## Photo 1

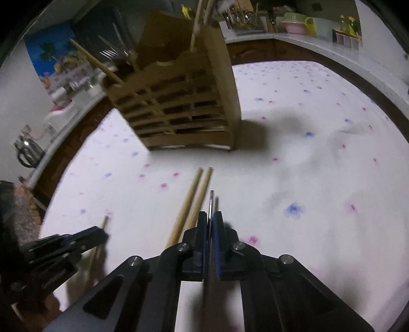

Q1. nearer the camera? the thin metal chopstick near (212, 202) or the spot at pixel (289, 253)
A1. the spot at pixel (289, 253)

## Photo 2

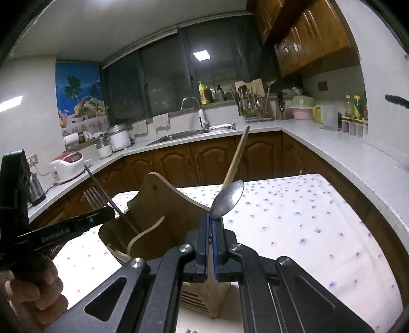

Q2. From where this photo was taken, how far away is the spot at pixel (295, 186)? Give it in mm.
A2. 403 millimetres

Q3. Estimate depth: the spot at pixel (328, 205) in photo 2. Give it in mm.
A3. 288 millimetres

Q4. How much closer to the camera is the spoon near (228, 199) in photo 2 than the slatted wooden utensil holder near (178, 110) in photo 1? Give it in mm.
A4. 43 millimetres

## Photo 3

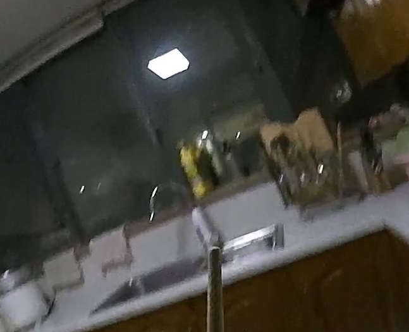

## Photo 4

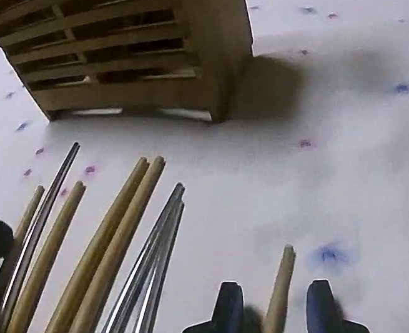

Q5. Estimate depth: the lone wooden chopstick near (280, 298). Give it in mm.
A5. 125 millimetres

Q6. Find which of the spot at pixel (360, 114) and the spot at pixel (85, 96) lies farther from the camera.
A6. the spot at pixel (85, 96)

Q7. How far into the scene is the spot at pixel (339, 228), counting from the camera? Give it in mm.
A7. 135 millimetres

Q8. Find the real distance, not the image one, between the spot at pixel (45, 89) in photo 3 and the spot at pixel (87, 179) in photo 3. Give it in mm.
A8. 629 millimetres

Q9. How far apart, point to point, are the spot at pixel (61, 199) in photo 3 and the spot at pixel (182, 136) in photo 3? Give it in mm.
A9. 800 millimetres

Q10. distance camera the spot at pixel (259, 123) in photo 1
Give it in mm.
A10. 196 millimetres

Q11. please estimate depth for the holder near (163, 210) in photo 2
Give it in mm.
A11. 173 millimetres

